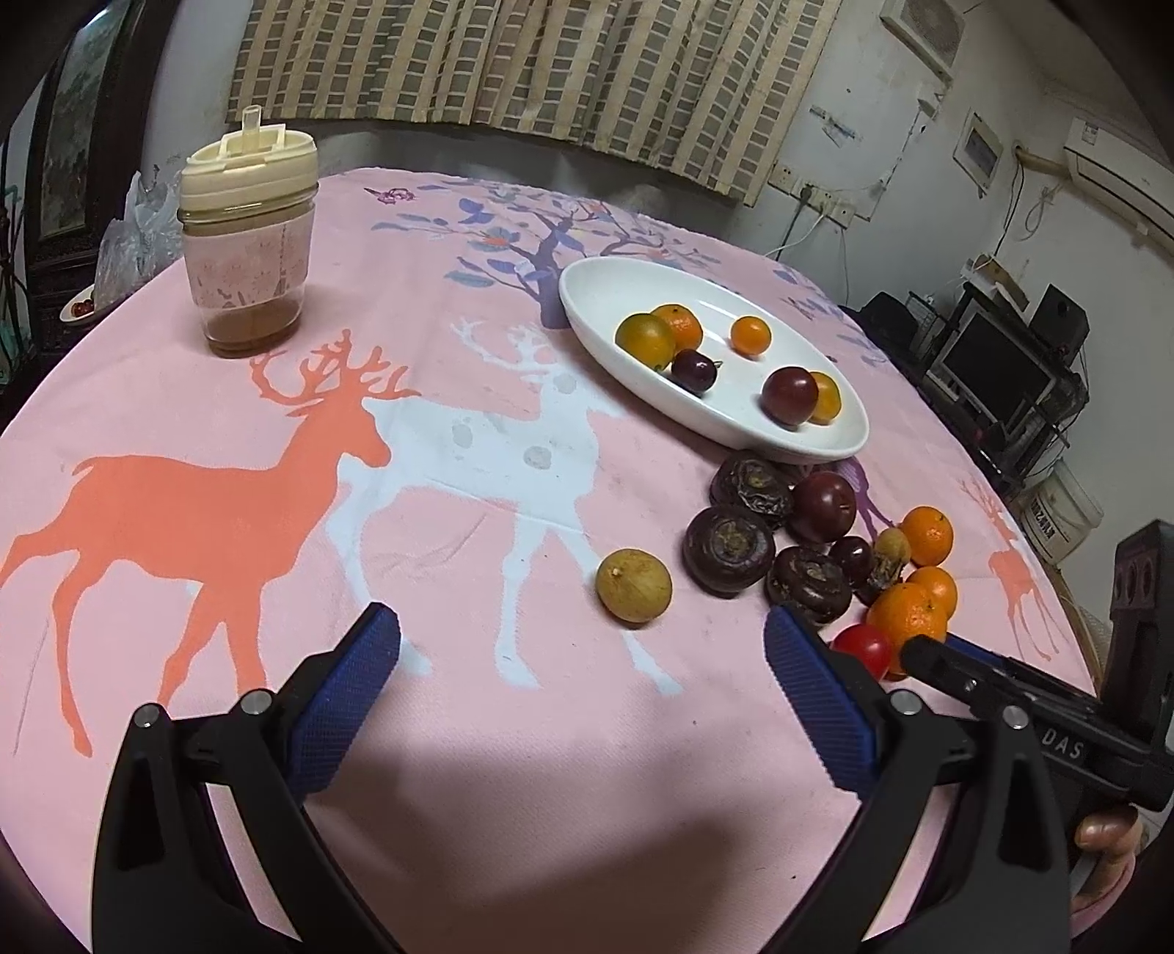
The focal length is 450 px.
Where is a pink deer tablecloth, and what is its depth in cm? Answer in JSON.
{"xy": [219, 478], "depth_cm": 14.2}
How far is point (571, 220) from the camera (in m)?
0.535
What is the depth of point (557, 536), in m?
0.179
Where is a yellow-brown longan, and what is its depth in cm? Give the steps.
Position in the image: (632, 585)
Edge pixels: (597, 568), (669, 604)
Span in the image = sqrt((669 - 597)^2 + (604 - 568)^2) = 80 px
True span ≈ 2.8 cm
Depth = focal length * true span / span in the image = 450 * 2.8 / 80 = 15.8 cm
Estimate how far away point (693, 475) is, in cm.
23.3
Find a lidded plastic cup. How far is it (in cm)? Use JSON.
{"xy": [249, 235], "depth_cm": 14.9}
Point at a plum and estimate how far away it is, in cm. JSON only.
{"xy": [823, 501], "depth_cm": 20.6}
